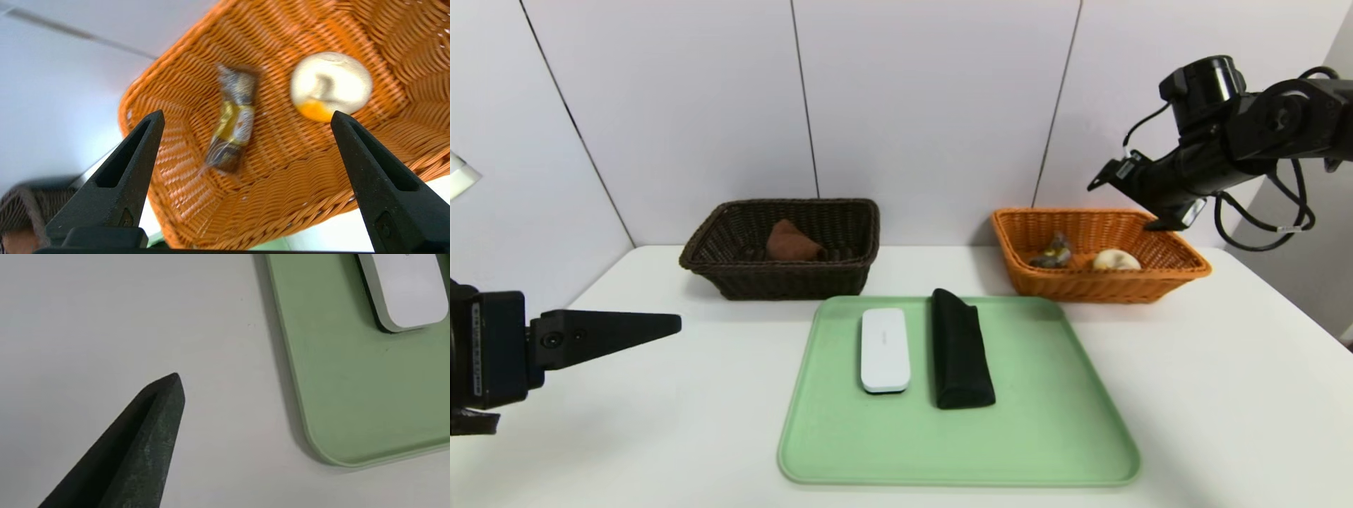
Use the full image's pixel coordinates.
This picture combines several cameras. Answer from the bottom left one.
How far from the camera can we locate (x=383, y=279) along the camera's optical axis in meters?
0.346

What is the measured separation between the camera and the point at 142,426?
0.104m

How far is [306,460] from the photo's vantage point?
0.328m

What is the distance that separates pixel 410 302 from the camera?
34.9 centimetres

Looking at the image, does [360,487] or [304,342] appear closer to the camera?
[360,487]

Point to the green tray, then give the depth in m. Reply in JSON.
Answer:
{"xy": [437, 395], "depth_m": 0.361}

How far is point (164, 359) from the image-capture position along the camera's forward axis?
1.081 feet

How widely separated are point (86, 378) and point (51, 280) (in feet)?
0.225

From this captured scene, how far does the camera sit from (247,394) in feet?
1.096

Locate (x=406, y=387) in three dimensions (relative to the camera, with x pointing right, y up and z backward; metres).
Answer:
(0.145, -0.005, -0.358)

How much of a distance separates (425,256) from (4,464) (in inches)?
12.85

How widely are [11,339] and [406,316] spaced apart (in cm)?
26.8

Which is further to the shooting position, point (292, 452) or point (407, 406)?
point (407, 406)

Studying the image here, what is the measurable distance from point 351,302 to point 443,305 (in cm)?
7.4

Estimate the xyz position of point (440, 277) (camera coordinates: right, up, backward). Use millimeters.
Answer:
(174, 84, -359)

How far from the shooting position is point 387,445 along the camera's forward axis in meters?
0.341

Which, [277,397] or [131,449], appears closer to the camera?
[131,449]

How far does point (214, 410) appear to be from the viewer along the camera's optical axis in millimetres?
326
